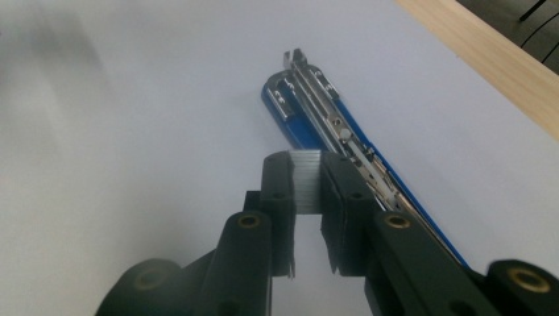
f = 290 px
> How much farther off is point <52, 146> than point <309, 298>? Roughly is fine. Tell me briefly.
0.05 m more distance.
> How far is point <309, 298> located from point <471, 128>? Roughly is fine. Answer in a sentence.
It comes to 0.20 m.
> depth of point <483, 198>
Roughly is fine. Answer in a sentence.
Its depth is about 0.21 m.
